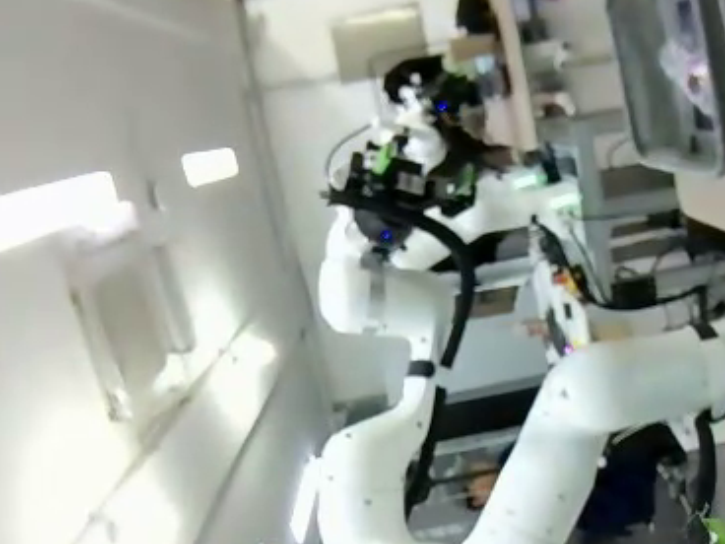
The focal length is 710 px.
Need depth of the surface at (10, 131) from the camera.

2.4 m.

At what distance from the camera does the surface at (367, 241) appear?

0.9 m.

the depth at the surface at (125, 123)?

3.4 m.

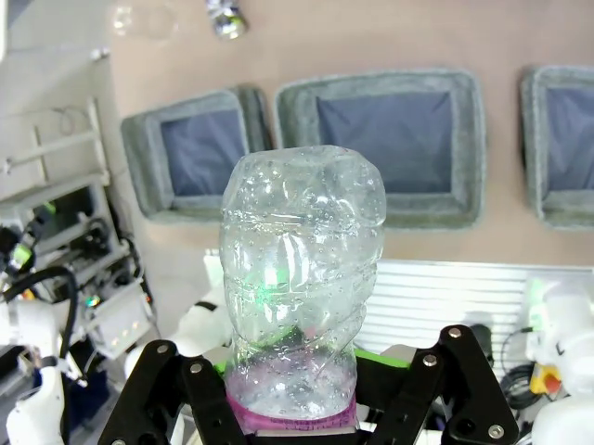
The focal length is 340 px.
Need depth of the surface at (417, 219) from the camera.

0.5 m.

At what distance from the camera does the surface at (307, 118) appear?

0.5 m.

the depth at the surface at (233, 371)?

0.1 m.

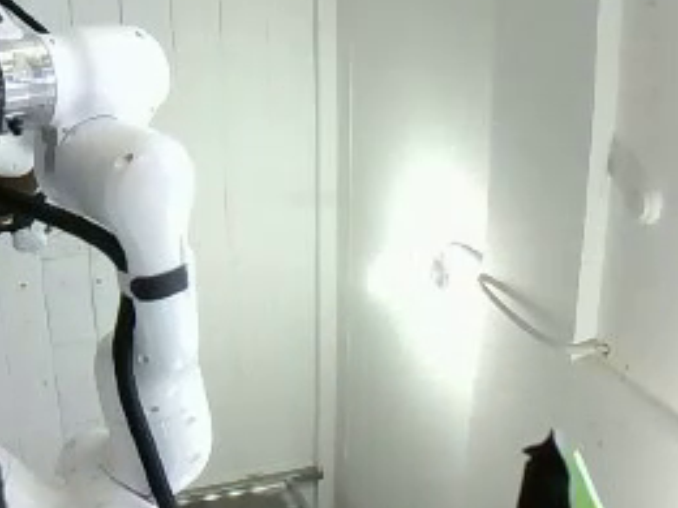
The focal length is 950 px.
Need depth of the surface at (507, 222) from the camera.

3.0 m.

At what distance from the camera does the surface at (189, 6) appear?

3.6 m.

the depth at the surface at (230, 303)?

4.1 m.

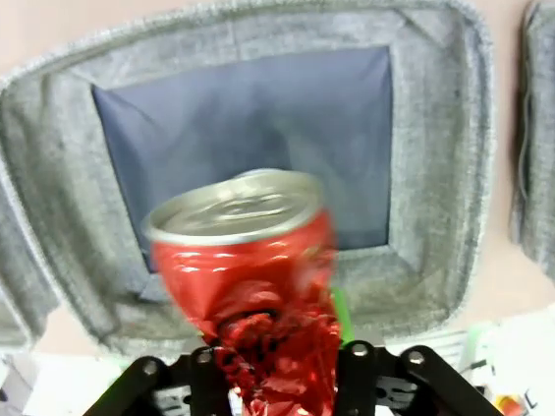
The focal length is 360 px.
Need depth of the surface at (505, 367) from the camera.

0.5 m.

At what distance from the camera does the surface at (135, 224) appear?

0.3 m.

the depth at the surface at (202, 53)?

0.2 m.

